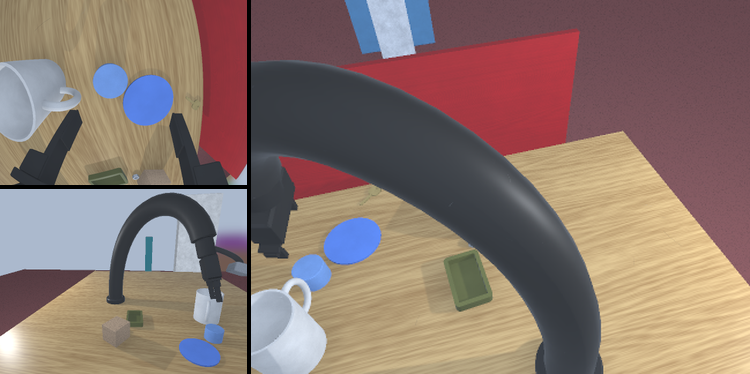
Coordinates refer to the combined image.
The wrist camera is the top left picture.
- At what distance from the camera does the key at (194,104) appear? (in centimeters)
- 24.0 centimetres
- At what distance from the camera does the mug at (17,98) appear? (in centimeters)
- 14.2 centimetres
- At what distance from the camera does the tray at (109,180) appear? (in centimeters)
- 26.4 centimetres
- At what distance from the camera does the cylinder at (110,80) appear? (in centimeters)
- 16.5 centimetres
- At what distance from the camera does the box at (154,178) appear? (in centimeters)
- 24.8 centimetres
